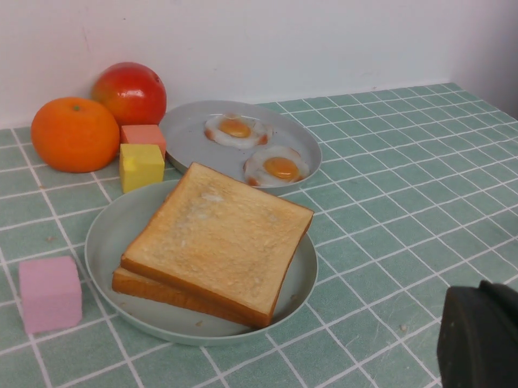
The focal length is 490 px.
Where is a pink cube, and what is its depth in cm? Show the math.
Position in the image: (49, 279)
Edge pixels: (47, 258), (54, 329)
Apparent span = √((54 − 47)² + (329 − 258)²) = 71 px
Actual span ≈ 4.7 cm
Depth = focal length × actual span / apparent span = 490 × 4.7 / 71 = 32.4 cm
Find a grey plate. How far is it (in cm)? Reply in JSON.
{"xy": [162, 319], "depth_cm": 34.7}
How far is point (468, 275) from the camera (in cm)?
47.3
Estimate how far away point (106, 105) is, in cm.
49.2
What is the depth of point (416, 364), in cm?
37.0
